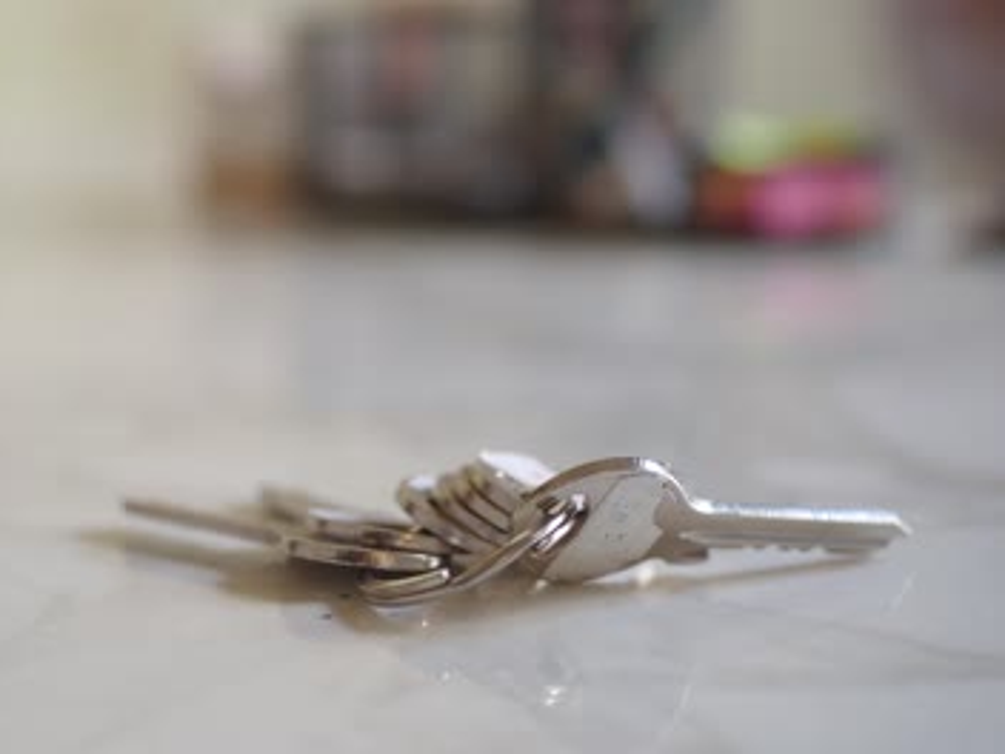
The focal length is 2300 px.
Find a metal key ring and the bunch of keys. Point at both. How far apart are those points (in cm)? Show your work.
Metal key ring: at (483, 564), depth ~ 30.1 cm
Bunch of keys: at (526, 526), depth ~ 30.9 cm
Difference across the image ~ 0.8 cm
Depth difference = 30.9 - 30.1 = 0.8 cm
Total distance = sqrt(difference across the image**2 + depth difference**2) = sqrt(0.8**2 + 0.8**2) = 1.1 cm
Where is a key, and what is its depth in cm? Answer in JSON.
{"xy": [686, 524], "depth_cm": 31.5}
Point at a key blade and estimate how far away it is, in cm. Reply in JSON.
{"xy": [786, 526], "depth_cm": 32.1}
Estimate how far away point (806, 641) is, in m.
0.30
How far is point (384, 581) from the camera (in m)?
0.31
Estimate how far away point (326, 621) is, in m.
0.31
